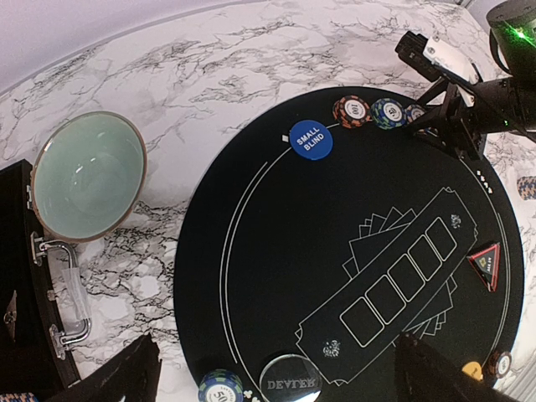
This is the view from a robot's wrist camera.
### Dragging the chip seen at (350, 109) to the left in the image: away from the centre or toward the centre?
toward the centre

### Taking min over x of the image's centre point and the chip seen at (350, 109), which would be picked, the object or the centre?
the centre

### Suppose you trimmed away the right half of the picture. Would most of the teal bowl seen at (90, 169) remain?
yes

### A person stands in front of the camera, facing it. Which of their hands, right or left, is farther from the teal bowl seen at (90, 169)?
left

